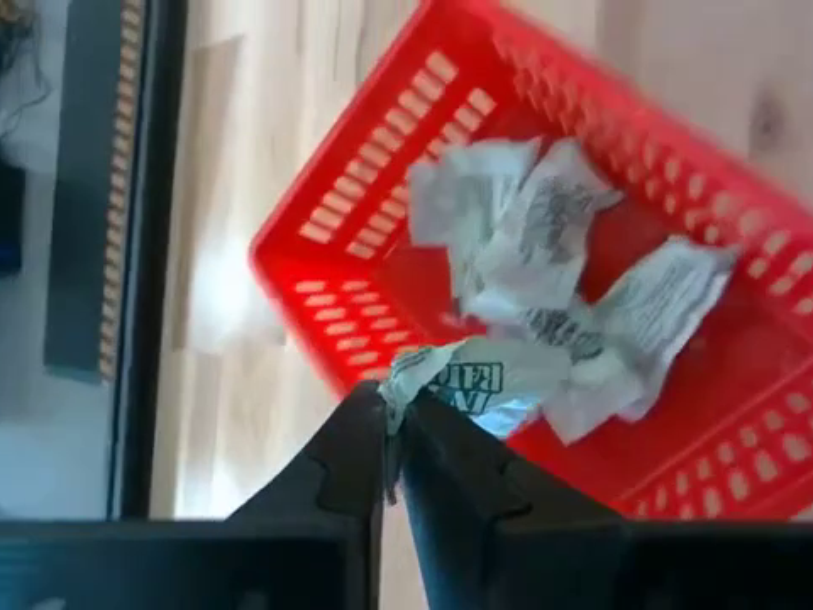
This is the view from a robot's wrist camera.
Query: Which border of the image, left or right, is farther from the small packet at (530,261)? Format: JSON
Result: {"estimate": "left"}
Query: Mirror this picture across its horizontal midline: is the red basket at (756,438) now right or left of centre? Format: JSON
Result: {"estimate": "right"}
